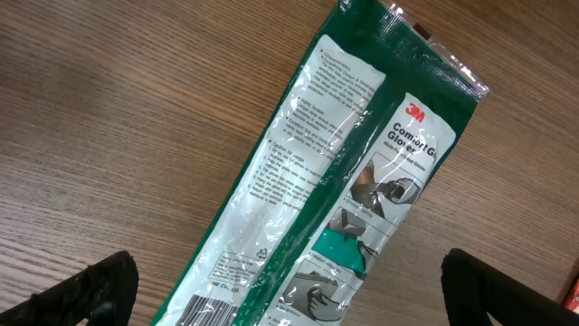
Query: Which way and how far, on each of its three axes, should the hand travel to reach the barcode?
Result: left: 0.057 m; down: 0.112 m; forward: 0.068 m
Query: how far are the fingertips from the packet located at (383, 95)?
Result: approximately 0.148 m
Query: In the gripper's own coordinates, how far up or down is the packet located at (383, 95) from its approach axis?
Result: up: 0.026 m
